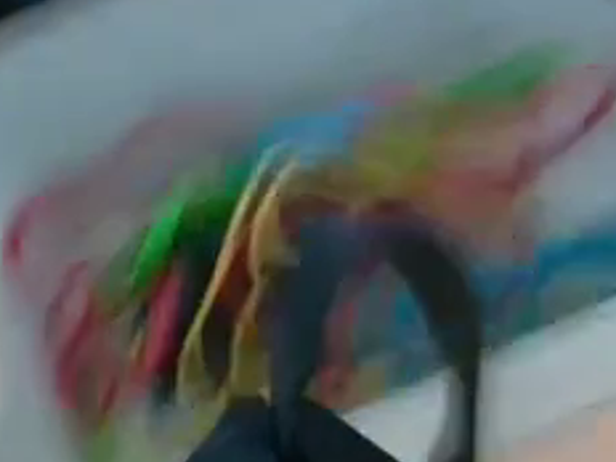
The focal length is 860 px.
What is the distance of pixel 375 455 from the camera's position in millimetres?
91

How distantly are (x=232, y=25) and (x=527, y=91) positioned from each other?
9.5 cm

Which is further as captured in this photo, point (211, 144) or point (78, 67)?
point (211, 144)

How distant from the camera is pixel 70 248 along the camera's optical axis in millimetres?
267

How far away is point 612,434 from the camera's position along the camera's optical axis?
22.6cm

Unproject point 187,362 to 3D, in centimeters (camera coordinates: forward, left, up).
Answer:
(23.3, 3.4, -3.6)

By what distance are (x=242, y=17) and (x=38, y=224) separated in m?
0.09

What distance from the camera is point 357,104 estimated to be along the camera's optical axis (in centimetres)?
28.2

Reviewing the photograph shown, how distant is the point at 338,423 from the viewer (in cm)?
10.0

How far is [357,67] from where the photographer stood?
27.7cm

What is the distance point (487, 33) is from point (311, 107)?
2.28 inches

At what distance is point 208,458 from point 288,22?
19.1cm

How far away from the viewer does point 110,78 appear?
24.7 centimetres

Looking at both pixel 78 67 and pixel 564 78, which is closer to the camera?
pixel 78 67

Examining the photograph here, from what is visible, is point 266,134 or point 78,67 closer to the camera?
point 78,67

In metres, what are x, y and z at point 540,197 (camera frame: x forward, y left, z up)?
(0.263, -0.066, 0.009)

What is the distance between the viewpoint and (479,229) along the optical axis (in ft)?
0.85

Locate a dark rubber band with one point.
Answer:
[465,351]
